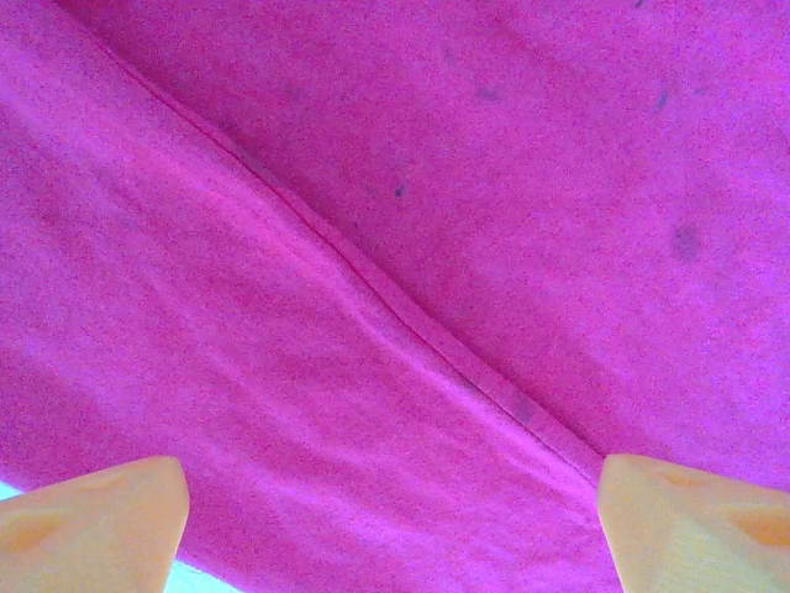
How far should you strafe to line up with the shirt at pixel (x=407, y=222) in centimeters? Answer in a sentence. Answer: Measured sideways from the fingers, the position of the shirt at pixel (x=407, y=222) is 0.5 cm right.
Give me the depth of the shirt at pixel (x=407, y=222). In centimeters, please. Answer in a sentence. Answer: The depth of the shirt at pixel (x=407, y=222) is 13.6 cm.
